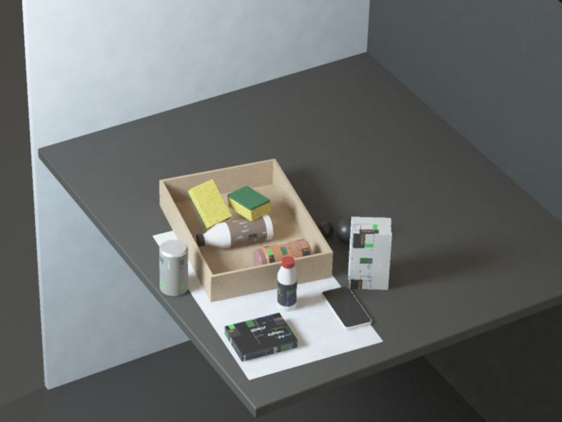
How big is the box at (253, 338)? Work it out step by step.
Real size ≈ 14.2 cm
Edges: (230, 344), (290, 329)
Apparent size = √((290 - 230)² + (344 - 329)²) = 62 px
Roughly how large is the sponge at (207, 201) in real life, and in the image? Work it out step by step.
Real size ≈ 10.3 cm
Edges: (199, 185), (219, 223)
Apparent size = √((219 - 199)² + (223 - 185)²) = 43 px
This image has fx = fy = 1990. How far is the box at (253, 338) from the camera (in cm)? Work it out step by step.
Depth = focal length × real size / apparent size = 1990 × 14.2 / 62 = 455.8 cm
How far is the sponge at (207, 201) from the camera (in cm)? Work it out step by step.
Depth = focal length × real size / apparent size = 1990 × 10.3 / 43 = 476.7 cm
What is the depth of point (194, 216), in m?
4.864
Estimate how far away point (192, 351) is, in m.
5.715
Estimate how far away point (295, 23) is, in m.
5.311
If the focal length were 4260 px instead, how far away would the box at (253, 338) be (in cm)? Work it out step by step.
Depth = focal length × real size / apparent size = 4260 × 14.2 / 62 = 975.7 cm
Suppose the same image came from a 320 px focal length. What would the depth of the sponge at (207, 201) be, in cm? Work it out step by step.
Depth = focal length × real size / apparent size = 320 × 10.3 / 43 = 76.7 cm
